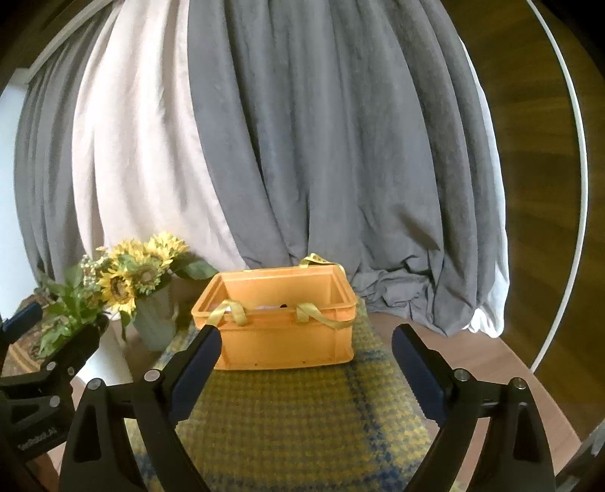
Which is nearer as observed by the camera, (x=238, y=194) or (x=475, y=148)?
(x=475, y=148)

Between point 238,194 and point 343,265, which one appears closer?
point 238,194

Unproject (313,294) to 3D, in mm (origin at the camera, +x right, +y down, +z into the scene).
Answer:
(18, 82, 555)

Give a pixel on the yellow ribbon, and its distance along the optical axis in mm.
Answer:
(236, 311), 362 mm

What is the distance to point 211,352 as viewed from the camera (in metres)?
0.093

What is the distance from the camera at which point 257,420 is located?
1.004ft

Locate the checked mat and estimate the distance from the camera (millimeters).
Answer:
(302, 412), 322 millimeters

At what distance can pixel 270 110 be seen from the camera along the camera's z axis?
41.5 centimetres

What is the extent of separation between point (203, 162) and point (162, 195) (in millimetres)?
136

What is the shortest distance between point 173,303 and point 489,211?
0.723m

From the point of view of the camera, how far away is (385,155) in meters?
0.440

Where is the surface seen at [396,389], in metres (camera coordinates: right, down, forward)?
(0.161, 0.228, 0.344)

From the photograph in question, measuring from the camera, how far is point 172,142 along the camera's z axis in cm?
45.0

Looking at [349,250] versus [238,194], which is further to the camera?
[349,250]

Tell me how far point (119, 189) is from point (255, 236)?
1.298ft

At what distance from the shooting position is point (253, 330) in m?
0.390

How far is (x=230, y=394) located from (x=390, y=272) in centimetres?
49.6

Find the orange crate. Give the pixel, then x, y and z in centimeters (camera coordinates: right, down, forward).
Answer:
(279, 337), at (-4.7, 13.7, 39.9)

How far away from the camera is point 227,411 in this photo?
31.8 cm

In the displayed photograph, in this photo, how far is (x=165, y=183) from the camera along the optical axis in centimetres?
47.4
